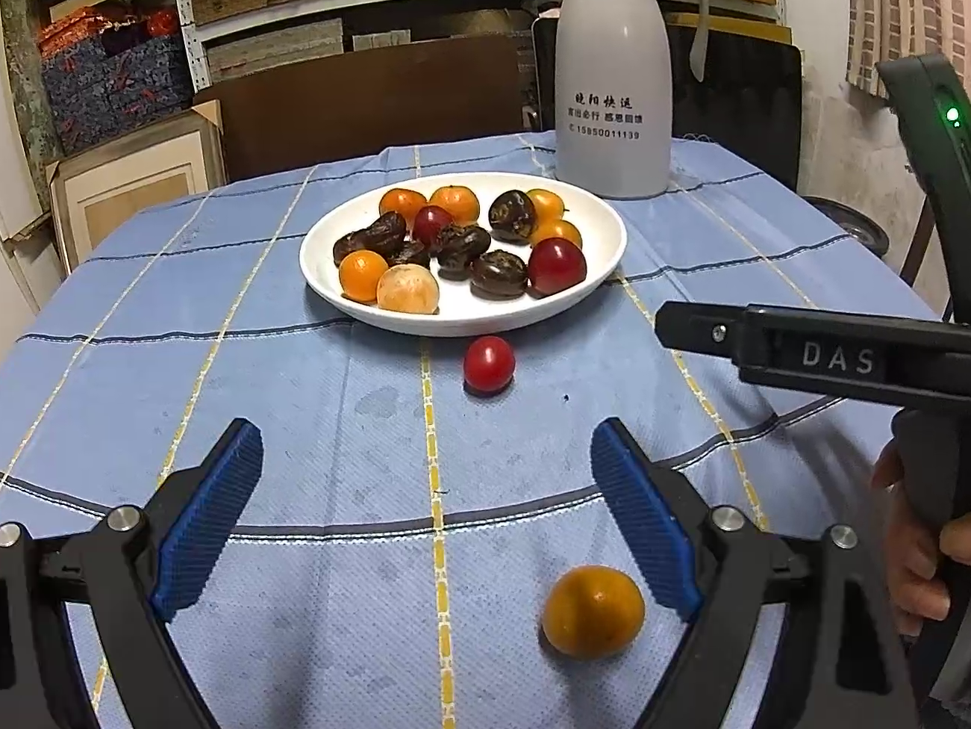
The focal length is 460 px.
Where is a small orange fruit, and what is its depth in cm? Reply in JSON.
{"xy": [454, 200], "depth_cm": 39.1}
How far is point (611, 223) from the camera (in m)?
0.34
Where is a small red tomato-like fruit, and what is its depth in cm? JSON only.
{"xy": [488, 358], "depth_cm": 24.5}
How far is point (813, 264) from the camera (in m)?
0.31
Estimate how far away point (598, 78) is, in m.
0.40
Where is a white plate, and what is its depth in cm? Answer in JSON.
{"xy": [525, 311], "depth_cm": 25.5}
